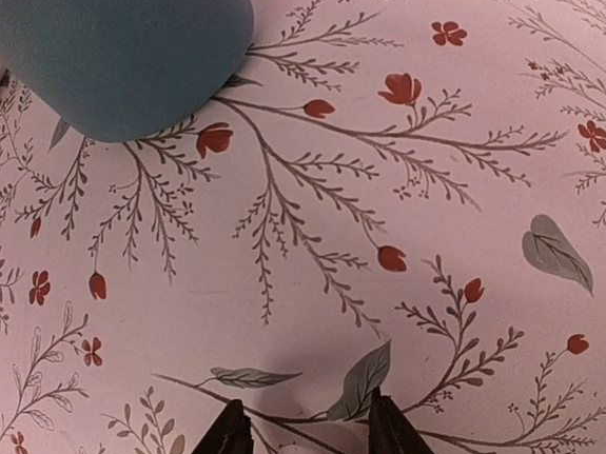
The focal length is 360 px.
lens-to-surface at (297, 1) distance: 15.1 centimetres
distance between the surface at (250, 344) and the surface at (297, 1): 15.3 centimetres
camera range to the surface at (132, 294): 12.2 centimetres
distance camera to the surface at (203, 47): 11.3 centimetres
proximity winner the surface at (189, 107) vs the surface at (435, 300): the surface at (435, 300)
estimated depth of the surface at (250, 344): 10.9 centimetres
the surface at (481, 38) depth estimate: 12.7 centimetres
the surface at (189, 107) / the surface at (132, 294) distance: 7.3 centimetres
